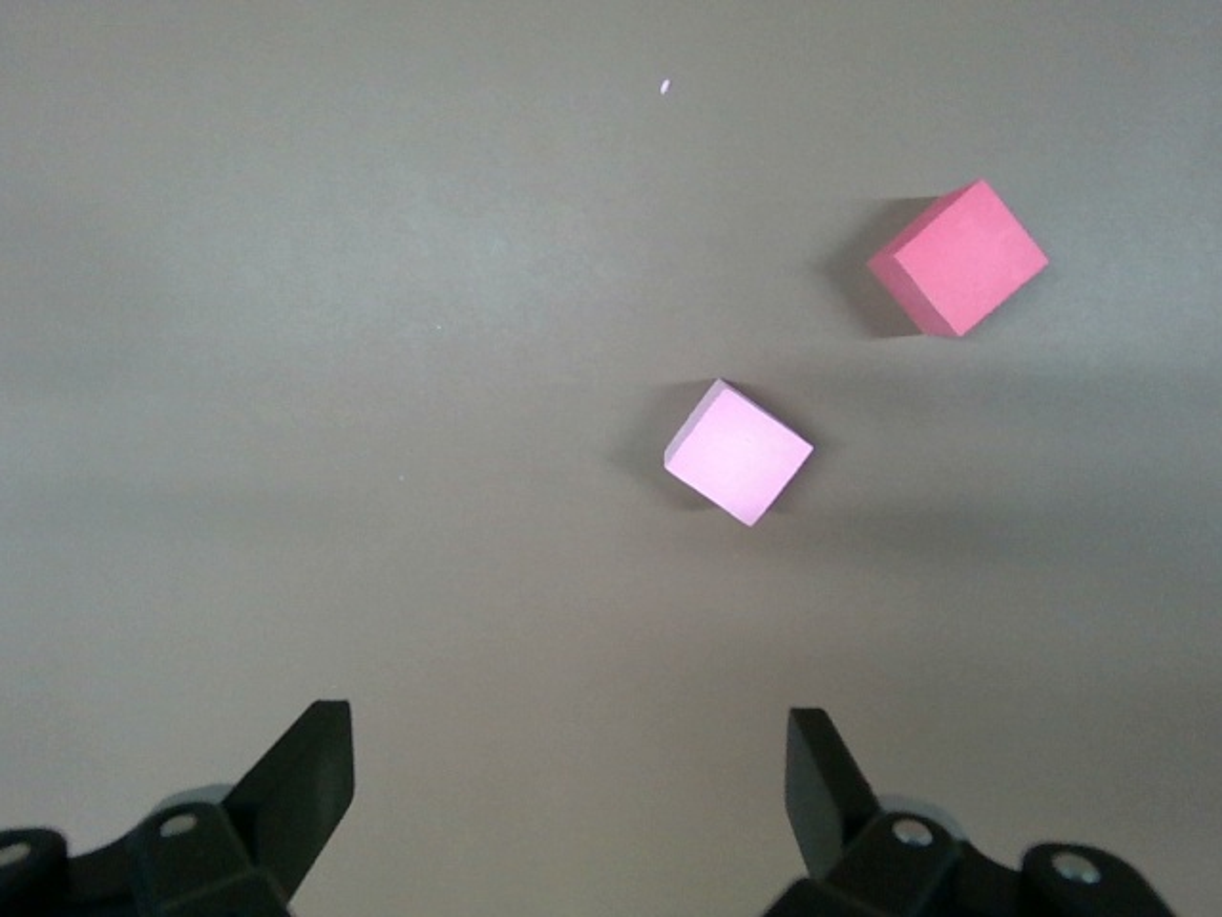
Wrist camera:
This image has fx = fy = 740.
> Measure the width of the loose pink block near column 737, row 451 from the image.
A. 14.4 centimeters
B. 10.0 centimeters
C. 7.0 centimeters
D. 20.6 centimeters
C
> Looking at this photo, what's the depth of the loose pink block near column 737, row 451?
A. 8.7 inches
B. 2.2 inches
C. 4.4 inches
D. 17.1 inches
D
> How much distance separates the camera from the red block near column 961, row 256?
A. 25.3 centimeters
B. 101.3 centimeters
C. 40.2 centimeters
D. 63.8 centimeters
C
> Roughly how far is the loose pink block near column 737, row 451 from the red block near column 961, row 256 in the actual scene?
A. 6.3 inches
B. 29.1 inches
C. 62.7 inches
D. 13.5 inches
A
